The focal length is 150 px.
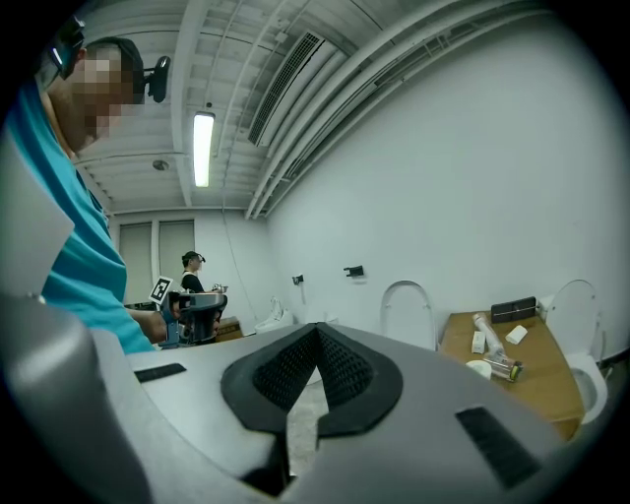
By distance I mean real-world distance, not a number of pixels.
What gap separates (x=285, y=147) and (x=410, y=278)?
5.990 ft

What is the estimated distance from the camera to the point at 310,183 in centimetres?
195.0

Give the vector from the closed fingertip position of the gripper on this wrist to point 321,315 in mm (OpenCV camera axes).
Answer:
(60, 624, 1372)

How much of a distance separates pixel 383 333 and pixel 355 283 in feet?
2.030

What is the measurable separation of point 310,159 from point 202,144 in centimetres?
130.7

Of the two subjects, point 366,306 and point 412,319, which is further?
point 366,306

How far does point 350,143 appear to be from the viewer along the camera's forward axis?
1.379 m

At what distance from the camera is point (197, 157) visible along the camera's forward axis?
4.183 ft

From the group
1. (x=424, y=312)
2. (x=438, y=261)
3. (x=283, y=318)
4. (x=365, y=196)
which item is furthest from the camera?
(x=283, y=318)

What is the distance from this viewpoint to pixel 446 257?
841 mm

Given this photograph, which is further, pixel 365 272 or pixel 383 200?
pixel 365 272

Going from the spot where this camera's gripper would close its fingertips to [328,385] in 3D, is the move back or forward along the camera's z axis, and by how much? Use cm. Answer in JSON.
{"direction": "back", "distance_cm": 2.3}

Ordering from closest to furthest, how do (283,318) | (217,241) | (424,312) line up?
(424,312) < (283,318) < (217,241)

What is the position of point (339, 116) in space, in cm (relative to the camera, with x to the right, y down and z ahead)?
(24.4, -144.1, 127.4)

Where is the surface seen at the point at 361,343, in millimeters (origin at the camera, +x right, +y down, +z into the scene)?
(28, 56, 80)

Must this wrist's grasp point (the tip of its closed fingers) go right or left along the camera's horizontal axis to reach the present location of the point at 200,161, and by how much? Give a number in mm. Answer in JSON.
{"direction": "left", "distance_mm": 1379}

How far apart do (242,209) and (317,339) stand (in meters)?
3.454

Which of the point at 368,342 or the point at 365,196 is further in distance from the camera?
the point at 365,196

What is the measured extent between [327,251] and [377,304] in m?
0.828

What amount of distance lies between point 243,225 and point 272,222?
0.631 metres

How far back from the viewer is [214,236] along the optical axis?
8.510 feet

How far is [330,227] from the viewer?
1.721 m

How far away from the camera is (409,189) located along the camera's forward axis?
3.309 feet

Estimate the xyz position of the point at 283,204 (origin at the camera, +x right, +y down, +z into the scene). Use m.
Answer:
(-0.601, -0.837, 2.590)

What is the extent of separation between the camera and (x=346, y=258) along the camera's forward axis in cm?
156.6

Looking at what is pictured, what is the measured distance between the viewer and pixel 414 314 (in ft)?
2.659

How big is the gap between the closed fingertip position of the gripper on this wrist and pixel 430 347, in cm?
106.1
